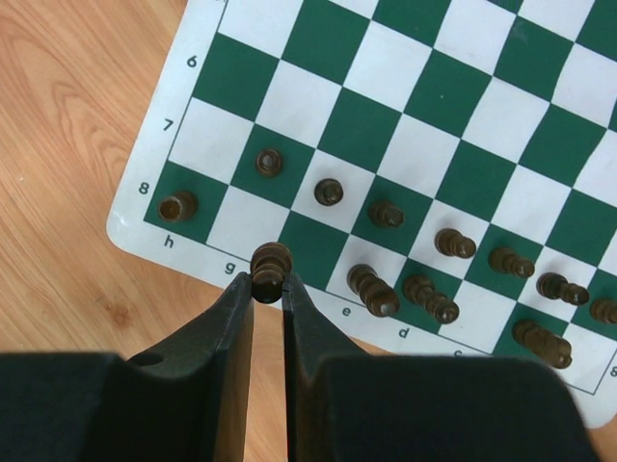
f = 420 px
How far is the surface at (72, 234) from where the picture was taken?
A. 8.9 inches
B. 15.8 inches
A. 8.9 inches
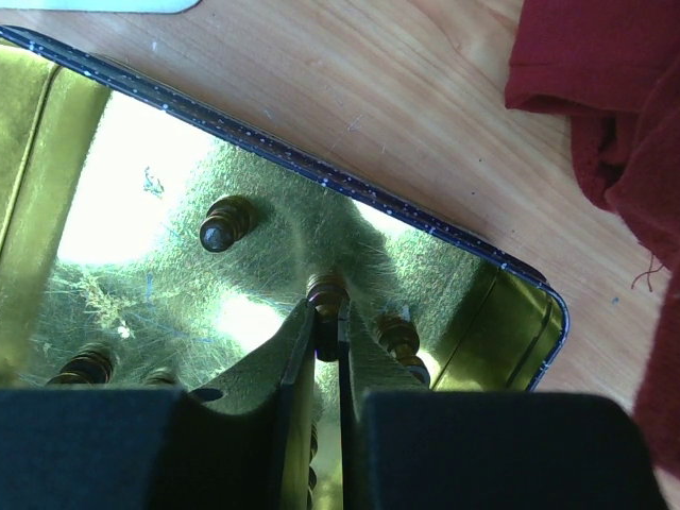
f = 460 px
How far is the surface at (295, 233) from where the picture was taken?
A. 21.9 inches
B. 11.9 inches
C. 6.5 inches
C. 6.5 inches
